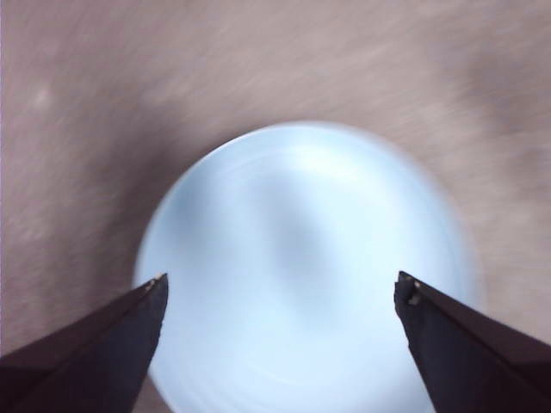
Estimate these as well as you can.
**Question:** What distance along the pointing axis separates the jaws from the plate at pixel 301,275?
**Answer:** 103 mm

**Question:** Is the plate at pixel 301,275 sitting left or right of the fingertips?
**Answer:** Right

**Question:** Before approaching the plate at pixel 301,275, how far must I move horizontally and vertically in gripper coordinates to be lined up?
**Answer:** 13 mm to the right, 57 mm down

